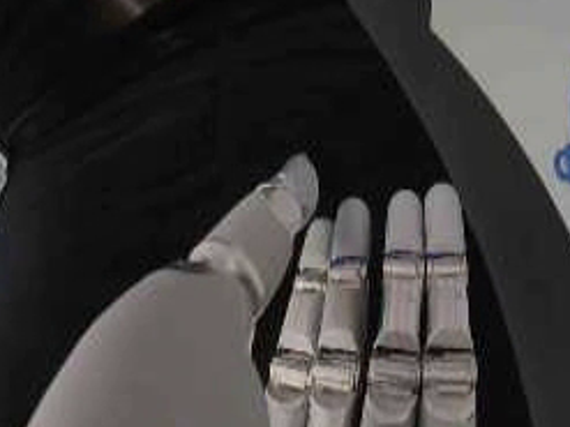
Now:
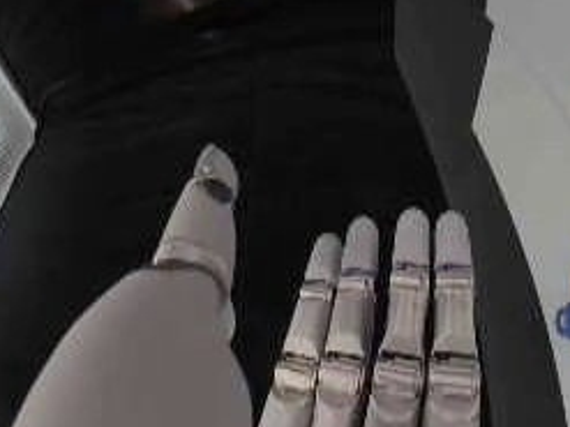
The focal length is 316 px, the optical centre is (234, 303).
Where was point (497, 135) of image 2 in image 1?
[454, 21]
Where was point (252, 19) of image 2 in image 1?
[205, 9]
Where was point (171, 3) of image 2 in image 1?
[120, 11]
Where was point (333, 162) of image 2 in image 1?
[302, 126]
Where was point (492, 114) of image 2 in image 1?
[446, 5]
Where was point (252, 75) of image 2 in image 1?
[212, 62]
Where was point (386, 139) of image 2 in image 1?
[353, 93]
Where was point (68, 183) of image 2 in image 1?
[43, 210]
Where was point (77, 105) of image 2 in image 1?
[44, 132]
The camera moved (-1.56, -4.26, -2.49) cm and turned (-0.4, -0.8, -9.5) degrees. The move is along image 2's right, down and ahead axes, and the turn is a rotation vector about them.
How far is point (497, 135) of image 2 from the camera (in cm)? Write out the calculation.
Match in image 1: (454, 21)
Lens distortion: too large to triangulate
Depth by eye ~ 22.9 cm
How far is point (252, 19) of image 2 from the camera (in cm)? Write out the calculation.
Match in image 1: (205, 9)
Lens distortion: too large to triangulate
Depth by eye ~ 103.8 cm
